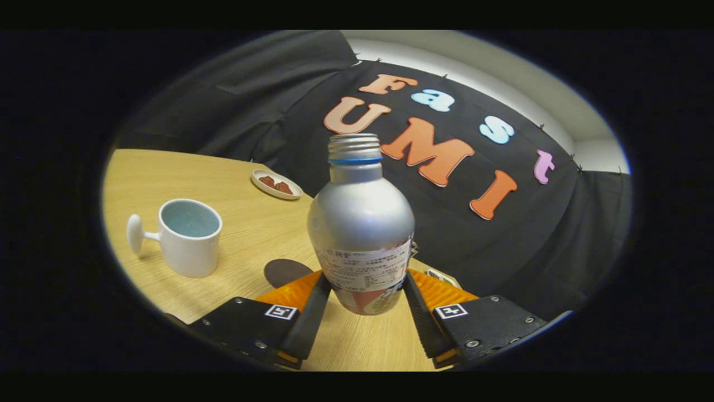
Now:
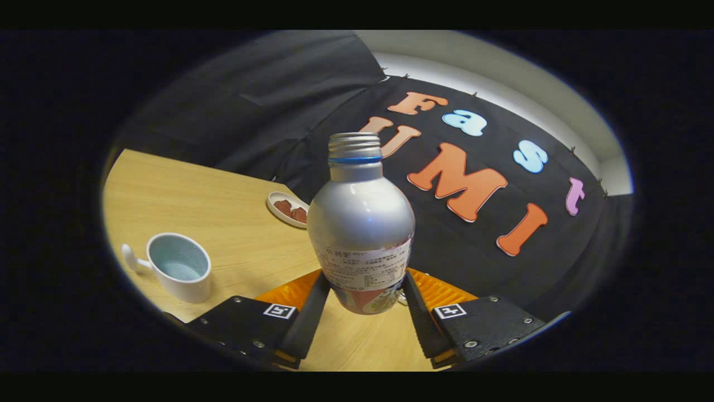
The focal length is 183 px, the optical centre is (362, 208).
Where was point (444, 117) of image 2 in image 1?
[413, 96]
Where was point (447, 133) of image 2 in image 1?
[416, 109]
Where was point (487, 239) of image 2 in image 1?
[460, 203]
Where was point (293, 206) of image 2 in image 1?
[276, 181]
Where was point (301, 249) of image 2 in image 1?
[290, 217]
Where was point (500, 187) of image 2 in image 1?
[468, 155]
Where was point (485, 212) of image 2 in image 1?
[454, 177]
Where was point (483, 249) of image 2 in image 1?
[457, 212]
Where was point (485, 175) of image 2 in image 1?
[452, 145]
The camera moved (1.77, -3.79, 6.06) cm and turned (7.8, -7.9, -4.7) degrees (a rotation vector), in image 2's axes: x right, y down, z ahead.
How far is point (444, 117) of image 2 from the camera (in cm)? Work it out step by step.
Same point in image 1: (413, 96)
Lens distortion: too large to triangulate
Depth ~ 75.7 cm
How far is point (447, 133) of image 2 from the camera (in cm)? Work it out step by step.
Same point in image 1: (416, 109)
Lens distortion: too large to triangulate
Depth ~ 74.9 cm
